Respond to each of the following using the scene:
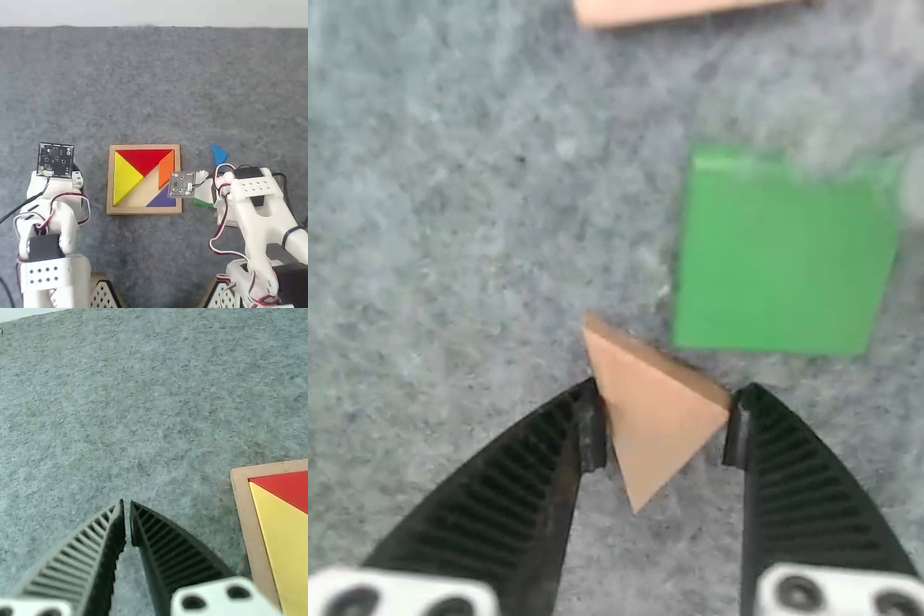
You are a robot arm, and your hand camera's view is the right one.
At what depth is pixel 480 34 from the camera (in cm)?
9.2

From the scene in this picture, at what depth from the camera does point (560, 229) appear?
10.5 centimetres

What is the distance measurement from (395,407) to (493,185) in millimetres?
53

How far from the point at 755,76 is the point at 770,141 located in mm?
11

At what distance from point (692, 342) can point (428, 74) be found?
2.43 inches

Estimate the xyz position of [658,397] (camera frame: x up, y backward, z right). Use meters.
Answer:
(-0.017, -0.110, 0.008)

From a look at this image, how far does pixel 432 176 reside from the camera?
10.2cm

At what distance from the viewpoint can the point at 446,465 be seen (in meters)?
0.130

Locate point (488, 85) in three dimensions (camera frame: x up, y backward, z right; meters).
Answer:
(0.036, -0.095, -0.020)

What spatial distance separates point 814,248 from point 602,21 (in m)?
0.048

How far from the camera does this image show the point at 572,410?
0.363 feet

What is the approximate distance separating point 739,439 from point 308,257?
87mm

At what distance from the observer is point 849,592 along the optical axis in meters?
0.072

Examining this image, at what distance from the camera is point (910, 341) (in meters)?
0.111

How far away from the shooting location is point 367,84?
96 millimetres

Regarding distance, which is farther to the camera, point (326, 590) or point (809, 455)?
point (809, 455)

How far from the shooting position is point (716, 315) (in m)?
0.100

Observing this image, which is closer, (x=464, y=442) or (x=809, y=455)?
(x=809, y=455)

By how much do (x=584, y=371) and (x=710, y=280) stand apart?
1.37 inches

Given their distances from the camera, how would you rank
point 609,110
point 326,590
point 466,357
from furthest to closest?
1. point 466,357
2. point 609,110
3. point 326,590

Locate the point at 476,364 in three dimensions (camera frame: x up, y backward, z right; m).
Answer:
(-0.012, -0.119, -0.028)

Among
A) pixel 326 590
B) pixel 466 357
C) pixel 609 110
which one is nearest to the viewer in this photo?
pixel 326 590
